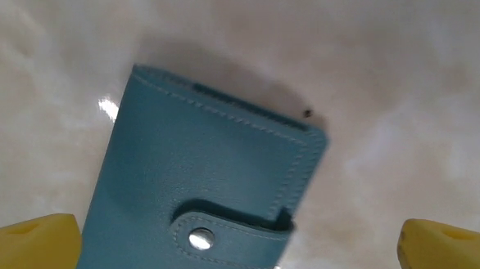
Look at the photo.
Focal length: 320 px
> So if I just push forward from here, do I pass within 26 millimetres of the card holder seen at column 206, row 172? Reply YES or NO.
YES
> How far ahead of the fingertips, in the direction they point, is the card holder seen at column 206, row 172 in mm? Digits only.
31
